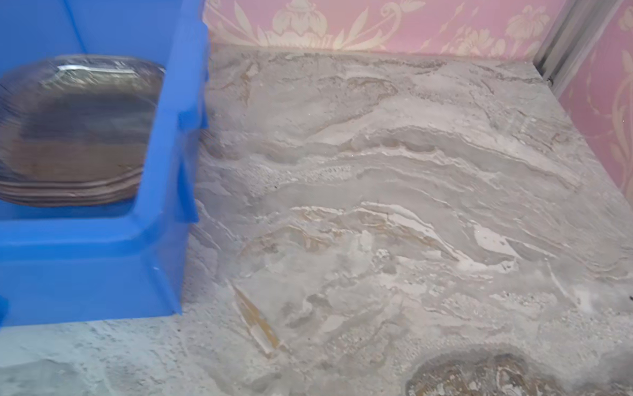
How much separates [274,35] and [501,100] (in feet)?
0.88

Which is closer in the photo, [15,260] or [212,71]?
[15,260]

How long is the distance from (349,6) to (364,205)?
0.25 meters

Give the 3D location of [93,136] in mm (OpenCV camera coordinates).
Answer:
(-171, -42, 281)

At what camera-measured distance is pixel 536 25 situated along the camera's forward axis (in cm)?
46.7

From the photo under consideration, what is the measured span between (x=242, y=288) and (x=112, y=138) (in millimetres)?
152

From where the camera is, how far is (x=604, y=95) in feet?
1.39

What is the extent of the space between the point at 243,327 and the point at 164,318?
50 mm

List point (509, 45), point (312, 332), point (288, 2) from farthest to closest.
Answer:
1. point (509, 45)
2. point (288, 2)
3. point (312, 332)

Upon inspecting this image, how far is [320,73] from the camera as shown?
40.6 centimetres

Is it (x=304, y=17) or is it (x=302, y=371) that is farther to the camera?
(x=304, y=17)

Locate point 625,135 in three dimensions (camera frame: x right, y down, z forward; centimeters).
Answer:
(32.7, -6.0, 39.4)

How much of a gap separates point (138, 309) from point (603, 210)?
36.6 cm

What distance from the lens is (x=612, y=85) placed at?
16.37 inches

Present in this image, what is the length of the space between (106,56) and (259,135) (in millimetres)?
138

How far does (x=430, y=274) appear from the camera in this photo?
0.837 feet

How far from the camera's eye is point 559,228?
29.3 cm

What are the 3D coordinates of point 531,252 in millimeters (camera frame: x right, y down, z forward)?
(164, 40, 275)

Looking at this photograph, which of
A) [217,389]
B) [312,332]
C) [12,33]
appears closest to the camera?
[217,389]

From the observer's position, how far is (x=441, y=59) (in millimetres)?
442

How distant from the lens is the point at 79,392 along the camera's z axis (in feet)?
0.62

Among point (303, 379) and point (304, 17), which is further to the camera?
point (304, 17)

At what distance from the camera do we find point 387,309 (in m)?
0.24
